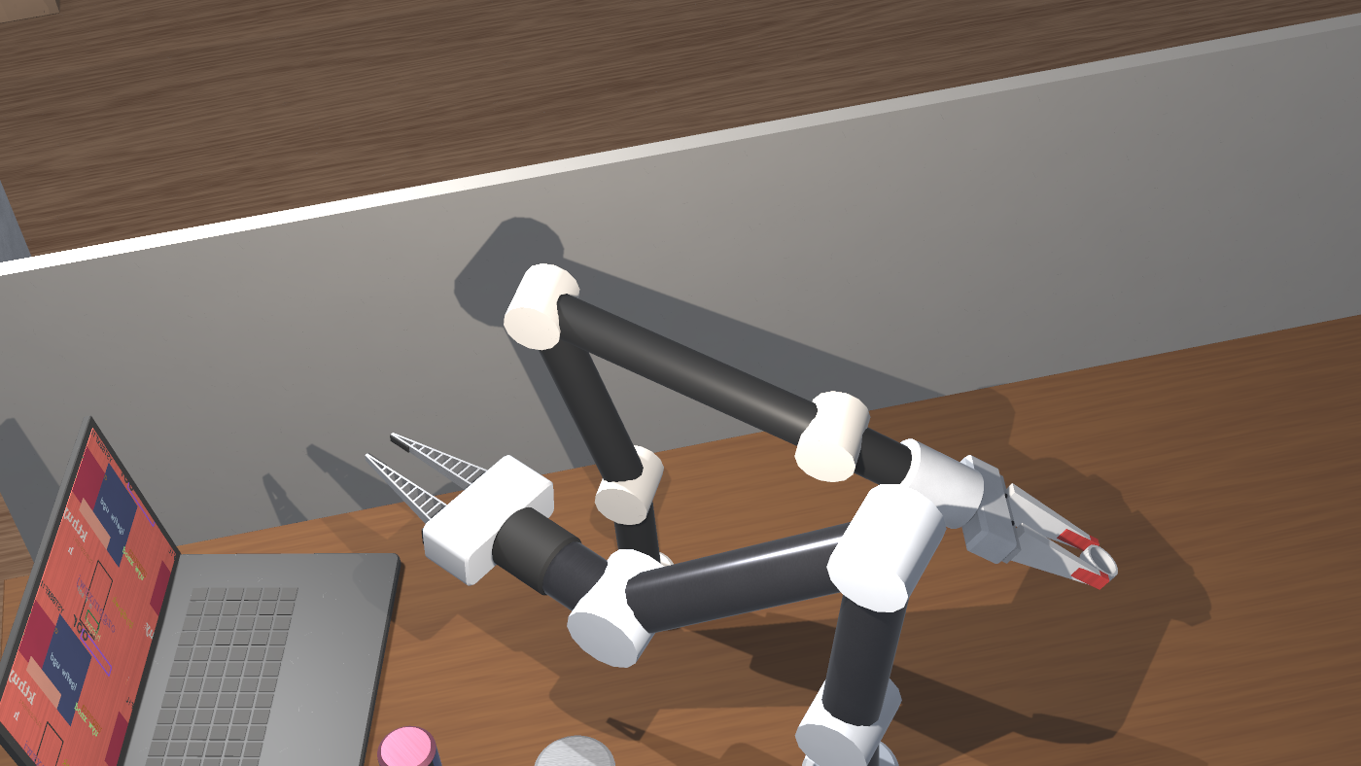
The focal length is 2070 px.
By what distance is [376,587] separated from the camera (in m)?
2.139

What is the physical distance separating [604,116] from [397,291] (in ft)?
4.978

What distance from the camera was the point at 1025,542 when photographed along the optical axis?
71.59 inches

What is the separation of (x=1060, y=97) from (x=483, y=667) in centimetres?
84.5

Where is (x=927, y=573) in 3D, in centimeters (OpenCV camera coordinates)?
(25.2, 19.4, 211.4)

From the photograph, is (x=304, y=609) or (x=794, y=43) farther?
(x=794, y=43)

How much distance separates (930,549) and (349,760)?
0.667m

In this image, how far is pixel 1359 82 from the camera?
2.256 metres

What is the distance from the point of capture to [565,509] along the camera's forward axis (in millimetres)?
2209

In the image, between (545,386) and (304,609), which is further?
(545,386)

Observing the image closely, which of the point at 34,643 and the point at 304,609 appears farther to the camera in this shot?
the point at 304,609

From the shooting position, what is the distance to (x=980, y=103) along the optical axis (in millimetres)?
2173

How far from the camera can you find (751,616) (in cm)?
209.2

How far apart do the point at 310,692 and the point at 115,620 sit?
0.666 feet

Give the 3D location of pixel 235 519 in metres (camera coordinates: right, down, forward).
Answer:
(-0.515, 0.158, 2.401)

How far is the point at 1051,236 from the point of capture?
2332 millimetres

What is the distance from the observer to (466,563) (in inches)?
71.56

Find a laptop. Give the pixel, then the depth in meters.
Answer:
(186,642), 2.108 meters
